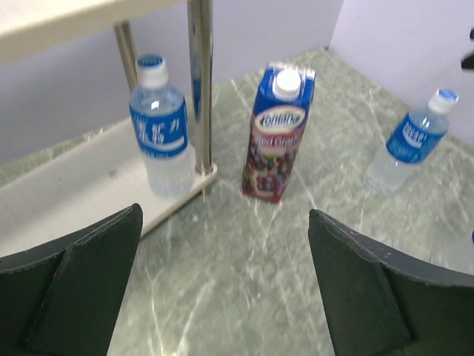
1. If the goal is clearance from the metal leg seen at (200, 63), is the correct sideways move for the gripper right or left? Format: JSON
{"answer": "right"}
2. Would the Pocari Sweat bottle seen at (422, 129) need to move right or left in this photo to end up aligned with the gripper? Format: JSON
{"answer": "left"}
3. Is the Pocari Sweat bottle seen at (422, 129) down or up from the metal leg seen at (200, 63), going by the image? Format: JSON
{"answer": "down"}
